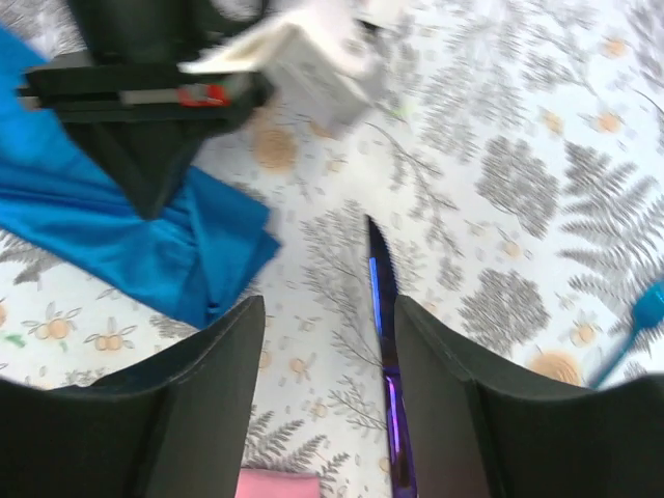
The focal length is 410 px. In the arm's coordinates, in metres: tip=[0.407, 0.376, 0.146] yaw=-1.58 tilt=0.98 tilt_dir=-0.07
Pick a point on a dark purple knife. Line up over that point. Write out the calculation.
Dark purple knife: at (381, 270)
Spot straight below the gripper: (315, 302)
Offset right in the picture ~ 0.044 m
Offset up in the picture ~ 0.021 m
Picture right, in the arm's axes = (cos(yaw), sin(yaw)) = (cos(-1.58), sin(-1.58)) = (-0.009, -1.000)
Picture up, in the arm's axes = (-sin(yaw), cos(yaw)) = (1.000, -0.009)
Move = offset right * picture right + offset up * picture up = 0.044 * (-0.009, -1.000) + 0.021 * (1.000, -0.009) = (0.021, -0.044) m
Goal = tip + move = (0.407, 0.376) + (0.021, -0.044) = (0.428, 0.332) m
Length of the move = sqrt(0.021**2 + (-0.044)**2) = 0.049 m
Lined up already (within 0.02 m)? 0.049 >= 0.02, so no
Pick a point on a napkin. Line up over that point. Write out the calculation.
Napkin: at (185, 264)
Spot straight below the gripper: (315, 302)
Offset right in the picture ~ -0.081 m
Offset up in the picture ~ 0.024 m
Picture right, in the arm's axes = (cos(yaw), sin(yaw)) = (cos(-1.58), sin(-1.58)) = (-0.009, -1.000)
Picture up, in the arm's axes = (-sin(yaw), cos(yaw)) = (1.000, -0.009)
Move = offset right * picture right + offset up * picture up = -0.081 * (-0.009, -1.000) + 0.024 * (1.000, -0.009) = (0.025, 0.081) m
Goal = tip + move = (0.407, 0.376) + (0.025, 0.081) = (0.432, 0.457) m
Length of the move = sqrt(0.025**2 + 0.081**2) = 0.085 m
Lined up already (within 0.02 m)? 0.085 >= 0.02, so no
